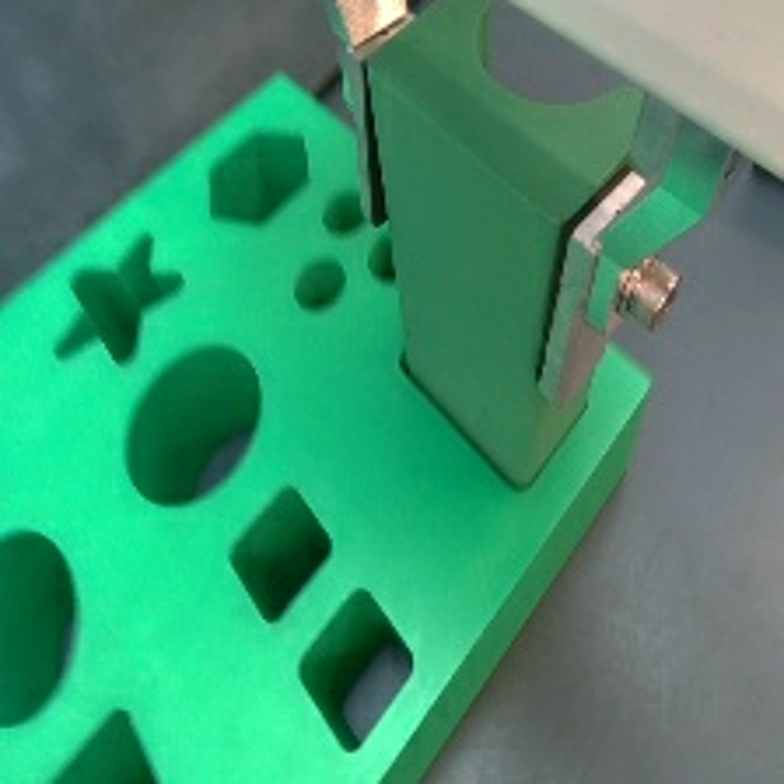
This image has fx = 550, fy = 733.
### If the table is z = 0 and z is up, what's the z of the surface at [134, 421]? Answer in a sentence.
It's 4.6cm up.

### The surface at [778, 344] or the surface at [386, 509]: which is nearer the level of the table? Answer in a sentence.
The surface at [778, 344] is lower.

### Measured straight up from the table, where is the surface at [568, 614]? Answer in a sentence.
Its height is 0.0cm.

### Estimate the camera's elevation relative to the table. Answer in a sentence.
The camera is at 21.7cm.

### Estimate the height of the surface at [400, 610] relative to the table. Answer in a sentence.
Its height is 4.8cm.

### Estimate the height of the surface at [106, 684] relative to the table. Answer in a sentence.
It's 4.9cm up.

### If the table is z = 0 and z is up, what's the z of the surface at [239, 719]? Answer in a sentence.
Its height is 4.9cm.

